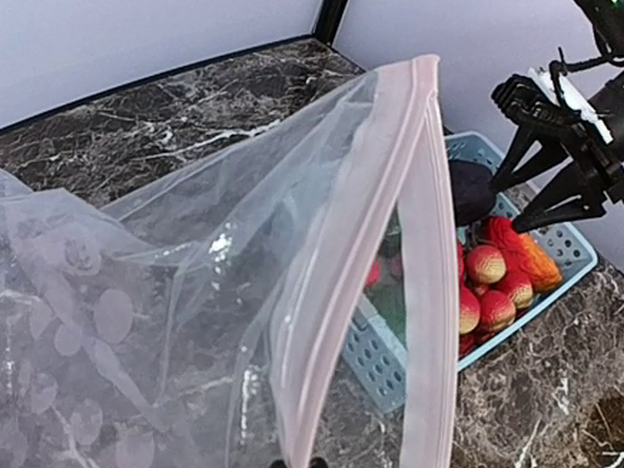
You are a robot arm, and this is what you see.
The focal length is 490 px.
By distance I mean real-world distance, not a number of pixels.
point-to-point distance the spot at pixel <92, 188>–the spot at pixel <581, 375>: 21.3 inches.
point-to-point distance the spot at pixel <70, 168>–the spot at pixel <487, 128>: 23.8 inches.
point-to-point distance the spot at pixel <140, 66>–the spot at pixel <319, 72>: 10.4 inches.
